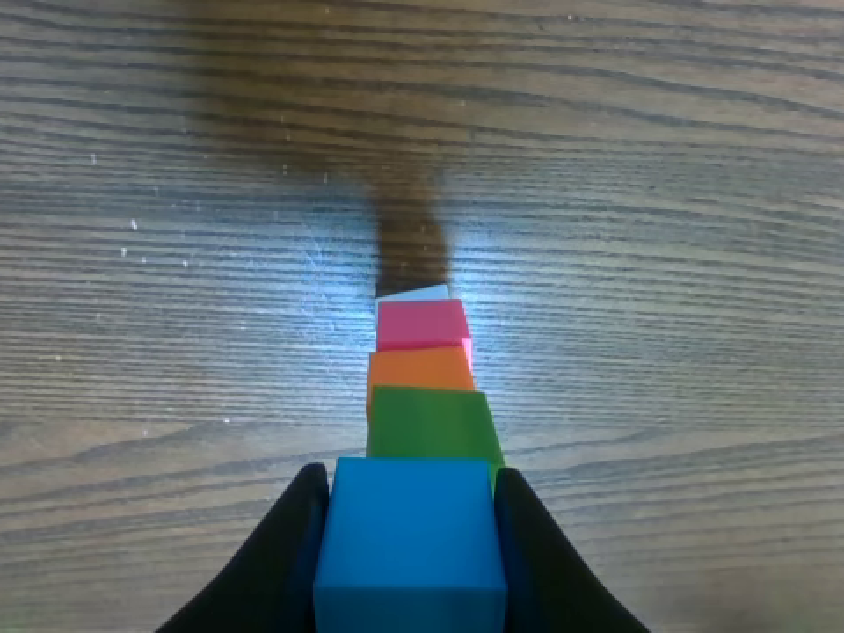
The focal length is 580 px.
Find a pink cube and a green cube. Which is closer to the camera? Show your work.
Pink cube: pixel (419, 324), depth ~ 16.5 cm
Green cube: pixel (431, 422), depth ~ 11.5 cm
Compare the depths: 11.5 < 16.5
Closer: green cube
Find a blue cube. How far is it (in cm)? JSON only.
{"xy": [412, 565], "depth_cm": 7.9}
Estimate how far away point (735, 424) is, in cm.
23.3
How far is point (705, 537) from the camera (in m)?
0.259
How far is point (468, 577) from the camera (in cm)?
7.8
